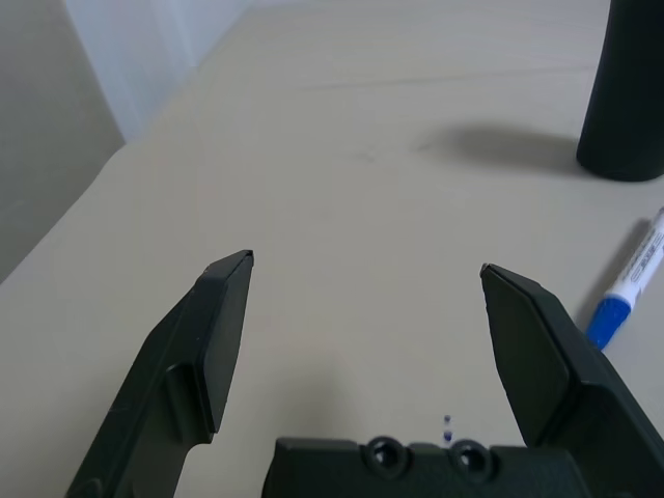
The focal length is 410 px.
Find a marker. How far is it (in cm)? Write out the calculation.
Pixel: (614, 308)
Edges: (622, 272), (644, 286)
Size in pixels = √((644 − 622)² + (286 − 272)²) = 26 px
Actual size ≈ 1.4 cm
Depth = focal length × actual size ÷ size in pixels = 410 × 1.4 ÷ 26 = 22.1 cm
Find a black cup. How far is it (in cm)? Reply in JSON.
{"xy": [620, 144], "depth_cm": 27.3}
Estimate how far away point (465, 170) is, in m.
0.345
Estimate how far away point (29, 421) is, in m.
0.201
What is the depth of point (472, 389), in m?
0.196
